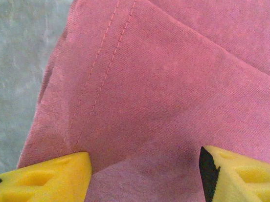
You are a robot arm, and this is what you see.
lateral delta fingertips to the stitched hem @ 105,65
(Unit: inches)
Left: 0.7 inches.
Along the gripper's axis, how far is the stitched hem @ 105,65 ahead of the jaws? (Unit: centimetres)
1.5 centimetres.
